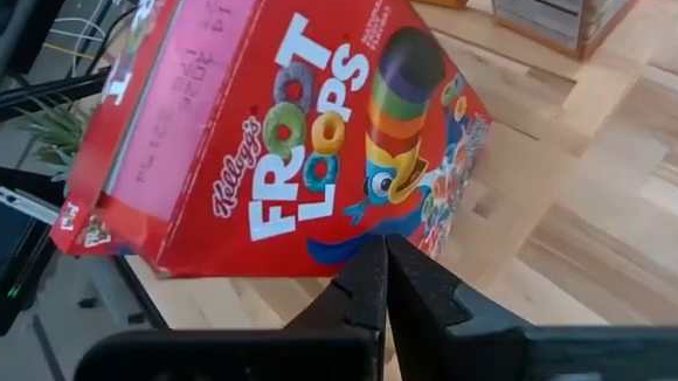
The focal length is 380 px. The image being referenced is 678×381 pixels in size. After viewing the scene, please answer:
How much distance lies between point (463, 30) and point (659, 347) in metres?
0.168

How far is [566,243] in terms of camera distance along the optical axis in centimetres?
28.1

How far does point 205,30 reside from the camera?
0.060 metres

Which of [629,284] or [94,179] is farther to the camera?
[629,284]

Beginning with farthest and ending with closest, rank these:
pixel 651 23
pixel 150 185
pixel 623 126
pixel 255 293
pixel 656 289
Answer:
pixel 255 293 > pixel 623 126 > pixel 656 289 > pixel 651 23 > pixel 150 185

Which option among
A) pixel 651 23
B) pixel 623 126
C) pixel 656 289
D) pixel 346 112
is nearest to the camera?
pixel 346 112

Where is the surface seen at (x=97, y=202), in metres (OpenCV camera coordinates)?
(-0.042, 0.002, 0.066)

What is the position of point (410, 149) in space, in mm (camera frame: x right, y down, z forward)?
(21, -12, 111)

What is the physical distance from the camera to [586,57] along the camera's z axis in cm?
14.5

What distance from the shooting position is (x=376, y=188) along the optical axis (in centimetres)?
10.4

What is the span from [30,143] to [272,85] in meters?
0.604

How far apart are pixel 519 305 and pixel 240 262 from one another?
277mm

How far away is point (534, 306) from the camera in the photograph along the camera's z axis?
28.4 cm

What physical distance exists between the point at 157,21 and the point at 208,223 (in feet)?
0.119

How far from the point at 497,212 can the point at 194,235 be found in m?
0.125

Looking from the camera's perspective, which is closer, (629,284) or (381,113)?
(381,113)

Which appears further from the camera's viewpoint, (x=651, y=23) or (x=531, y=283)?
(x=531, y=283)

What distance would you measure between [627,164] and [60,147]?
626mm

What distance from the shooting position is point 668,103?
263 mm

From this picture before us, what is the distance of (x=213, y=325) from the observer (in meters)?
0.438

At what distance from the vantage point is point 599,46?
0.143 metres

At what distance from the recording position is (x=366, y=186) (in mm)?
100

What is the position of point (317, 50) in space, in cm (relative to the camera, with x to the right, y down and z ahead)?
(-0.4, -2.6, 7.0)
